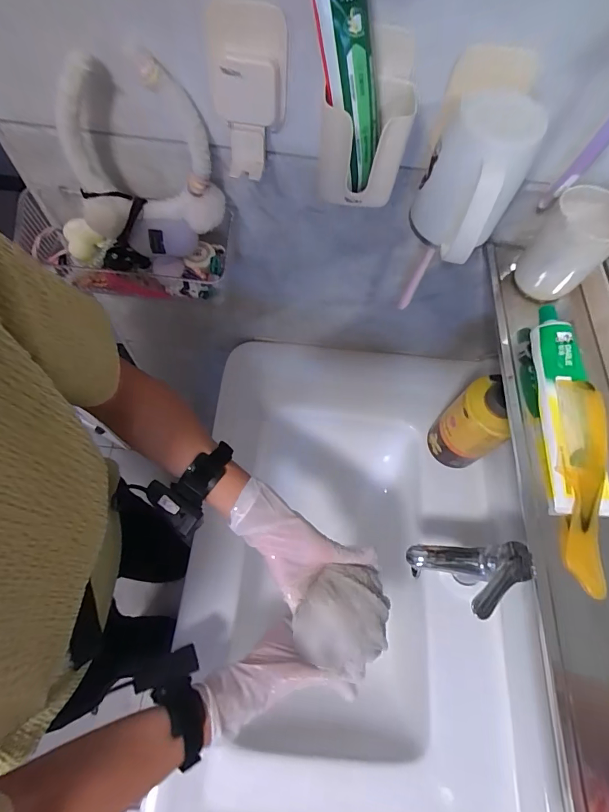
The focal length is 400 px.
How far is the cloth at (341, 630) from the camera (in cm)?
44.1
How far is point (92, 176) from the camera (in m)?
0.371
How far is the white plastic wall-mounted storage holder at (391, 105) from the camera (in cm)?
36.0
